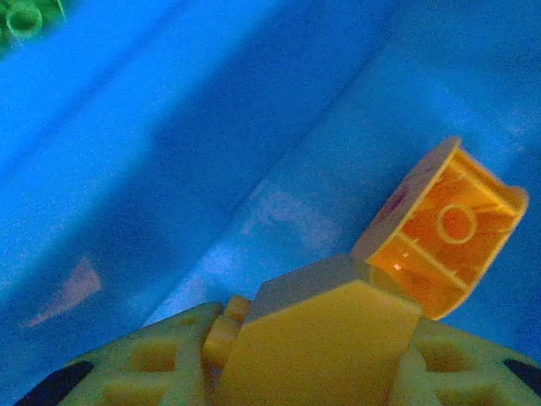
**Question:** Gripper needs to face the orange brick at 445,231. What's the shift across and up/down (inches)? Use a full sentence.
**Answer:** Lining up the fingers on the orange brick at 445,231 means moving them 2.0 in to the right and 0.2 in up.

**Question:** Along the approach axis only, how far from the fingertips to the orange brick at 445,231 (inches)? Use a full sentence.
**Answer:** Looking down the gripper's axis, the fingertips are behind the orange brick at 445,231 by 1.3 in.

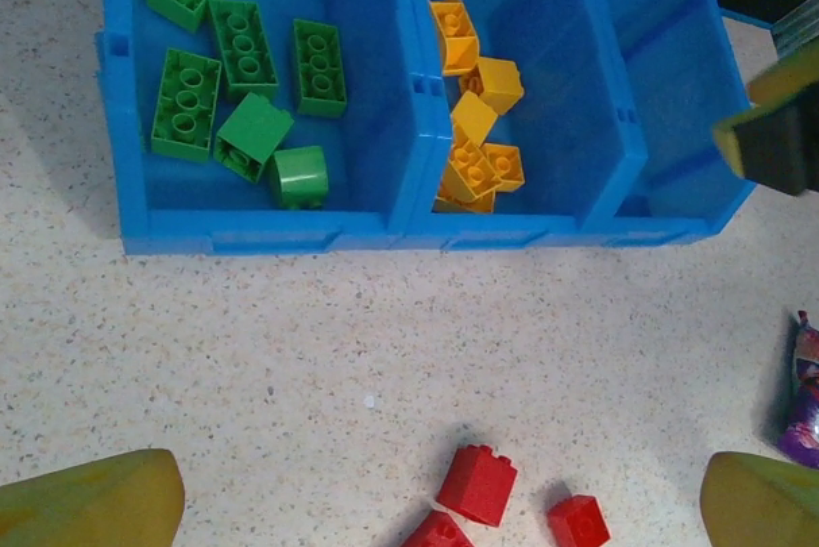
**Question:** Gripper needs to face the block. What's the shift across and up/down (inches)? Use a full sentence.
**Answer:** Lining up the fingers on the block means moving them 0.9 in to the right and 7.3 in down.

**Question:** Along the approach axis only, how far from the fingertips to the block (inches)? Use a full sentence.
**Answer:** Looking down the gripper's axis, the fingertips are behind the block by 6.7 in.

